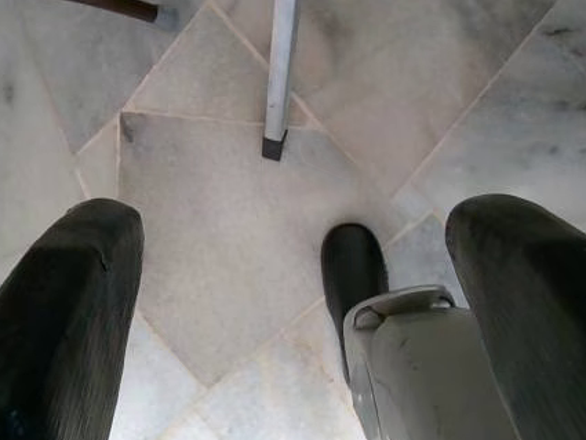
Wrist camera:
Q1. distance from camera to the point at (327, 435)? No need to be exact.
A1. 65 cm.

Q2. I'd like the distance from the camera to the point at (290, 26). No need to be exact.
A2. 45 cm.

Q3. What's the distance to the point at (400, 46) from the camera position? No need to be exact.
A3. 61 cm.

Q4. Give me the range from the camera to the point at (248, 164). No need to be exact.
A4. 63 cm.

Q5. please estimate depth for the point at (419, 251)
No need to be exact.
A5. 63 cm.

